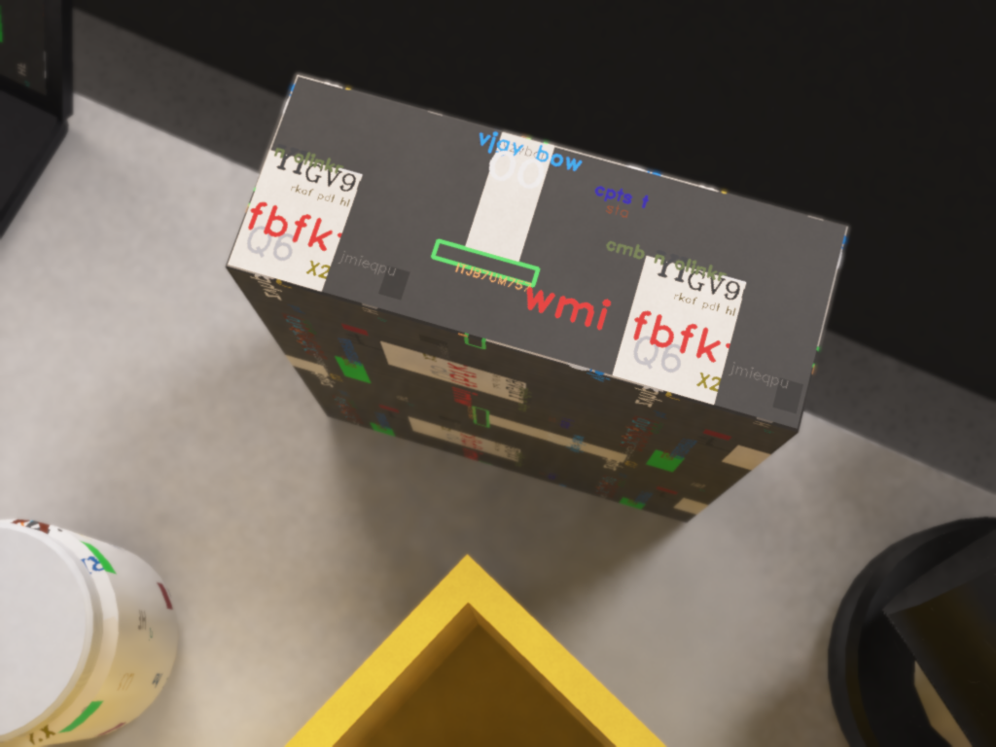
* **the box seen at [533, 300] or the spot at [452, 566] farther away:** The spot at [452, 566]
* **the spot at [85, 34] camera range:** 1.28 m
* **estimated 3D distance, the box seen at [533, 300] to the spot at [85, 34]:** 1.10 m
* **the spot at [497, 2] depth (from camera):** 0.89 m
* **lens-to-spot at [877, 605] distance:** 0.49 m
